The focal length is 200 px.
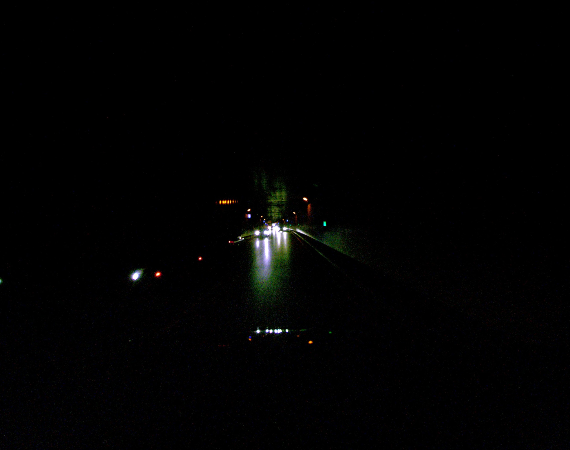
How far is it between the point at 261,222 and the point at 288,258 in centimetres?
4689

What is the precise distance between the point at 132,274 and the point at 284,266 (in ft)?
17.1

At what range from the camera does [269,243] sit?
19482 mm

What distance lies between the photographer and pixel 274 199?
894 inches

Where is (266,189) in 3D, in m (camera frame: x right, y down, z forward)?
(-1.58, -3.06, 16.24)

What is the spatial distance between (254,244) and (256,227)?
23.9 meters

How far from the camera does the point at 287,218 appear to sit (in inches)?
3042

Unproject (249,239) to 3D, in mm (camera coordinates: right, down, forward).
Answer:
(-4708, 1592, 25861)

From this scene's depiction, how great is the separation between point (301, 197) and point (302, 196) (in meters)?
1.06

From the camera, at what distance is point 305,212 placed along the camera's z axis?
27.3 metres

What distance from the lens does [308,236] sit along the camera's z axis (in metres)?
23.5

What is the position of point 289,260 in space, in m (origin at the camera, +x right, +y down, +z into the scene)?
(0.15, 1.58, 9.40)

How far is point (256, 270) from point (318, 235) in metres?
10.00

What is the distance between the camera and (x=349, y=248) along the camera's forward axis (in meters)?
8.25

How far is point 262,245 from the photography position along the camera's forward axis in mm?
17628

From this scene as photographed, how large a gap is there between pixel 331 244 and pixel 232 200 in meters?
6.04

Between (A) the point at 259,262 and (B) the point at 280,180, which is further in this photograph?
(B) the point at 280,180

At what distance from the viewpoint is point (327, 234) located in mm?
12865

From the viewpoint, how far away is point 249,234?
109 feet
